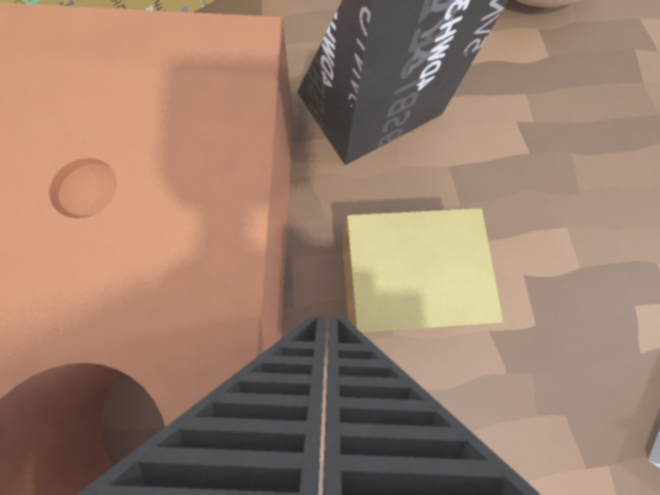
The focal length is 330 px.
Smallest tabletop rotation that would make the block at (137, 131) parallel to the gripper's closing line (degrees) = 89
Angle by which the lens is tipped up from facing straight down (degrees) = 14
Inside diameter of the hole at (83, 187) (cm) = 2.0
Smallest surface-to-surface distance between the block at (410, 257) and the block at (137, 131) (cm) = 2.7
